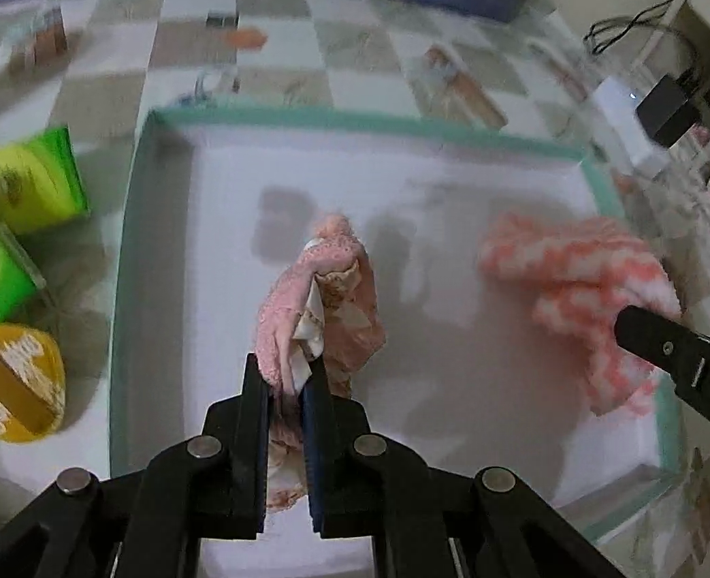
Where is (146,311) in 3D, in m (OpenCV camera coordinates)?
(-0.089, 0.011, 0.163)

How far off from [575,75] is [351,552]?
47.8 cm

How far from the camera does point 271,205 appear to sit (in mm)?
201

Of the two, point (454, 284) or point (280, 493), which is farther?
point (454, 284)

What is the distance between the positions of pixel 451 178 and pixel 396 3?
0.222 metres

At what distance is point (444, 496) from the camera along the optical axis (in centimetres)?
7.6

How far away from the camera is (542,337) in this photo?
21.6cm

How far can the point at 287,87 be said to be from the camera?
241 mm

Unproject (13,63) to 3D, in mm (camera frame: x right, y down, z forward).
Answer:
(-244, -165, 196)

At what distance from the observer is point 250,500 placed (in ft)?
0.229

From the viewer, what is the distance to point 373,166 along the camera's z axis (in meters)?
0.228

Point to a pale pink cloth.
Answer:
(332, 307)

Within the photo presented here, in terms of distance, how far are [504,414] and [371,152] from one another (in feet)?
0.516

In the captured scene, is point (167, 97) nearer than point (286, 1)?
Yes

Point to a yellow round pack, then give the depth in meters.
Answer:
(9, 384), 0.115 meters

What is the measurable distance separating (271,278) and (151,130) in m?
0.094

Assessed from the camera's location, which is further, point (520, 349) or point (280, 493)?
point (520, 349)

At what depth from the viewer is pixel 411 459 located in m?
0.080

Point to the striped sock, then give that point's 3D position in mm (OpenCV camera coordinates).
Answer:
(581, 268), at (103, -7, 169)

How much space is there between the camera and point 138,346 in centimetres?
15.7
